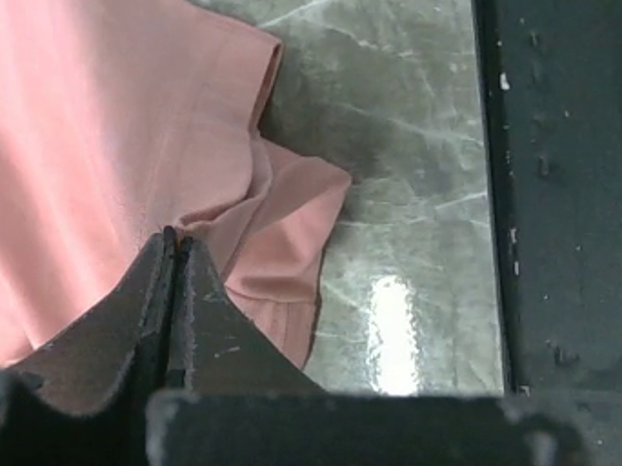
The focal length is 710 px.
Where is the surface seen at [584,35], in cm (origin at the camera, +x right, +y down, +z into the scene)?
(8.9, -6.5, 24.1)

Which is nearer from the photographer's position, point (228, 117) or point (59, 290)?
point (228, 117)

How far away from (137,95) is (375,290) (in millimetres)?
118

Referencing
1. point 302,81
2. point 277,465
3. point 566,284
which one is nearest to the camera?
point 277,465

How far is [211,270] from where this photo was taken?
0.121 m

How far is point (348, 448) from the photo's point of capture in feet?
0.110

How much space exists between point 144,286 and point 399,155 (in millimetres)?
169

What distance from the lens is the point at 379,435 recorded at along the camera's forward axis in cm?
3.4

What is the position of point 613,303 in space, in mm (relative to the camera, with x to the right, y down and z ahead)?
(95, 21, 243)

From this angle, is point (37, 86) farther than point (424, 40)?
Yes

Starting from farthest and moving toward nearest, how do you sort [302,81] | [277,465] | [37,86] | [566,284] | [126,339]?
[37,86] → [302,81] → [566,284] → [126,339] → [277,465]

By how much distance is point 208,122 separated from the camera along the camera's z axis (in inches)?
10.49

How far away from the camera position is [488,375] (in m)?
0.259

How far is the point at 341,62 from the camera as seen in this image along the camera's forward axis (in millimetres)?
270

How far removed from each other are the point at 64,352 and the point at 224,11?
22.7 centimetres

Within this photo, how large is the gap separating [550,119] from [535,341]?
0.074 meters

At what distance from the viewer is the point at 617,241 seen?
0.792 ft

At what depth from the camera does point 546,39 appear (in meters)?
0.245

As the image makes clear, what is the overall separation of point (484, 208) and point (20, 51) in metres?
0.212

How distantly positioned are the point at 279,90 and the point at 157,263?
0.168 m

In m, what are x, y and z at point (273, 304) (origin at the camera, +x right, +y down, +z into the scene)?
(-0.014, 0.026, 0.268)

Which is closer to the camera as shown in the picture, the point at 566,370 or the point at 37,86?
the point at 566,370

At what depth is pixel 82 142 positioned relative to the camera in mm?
278
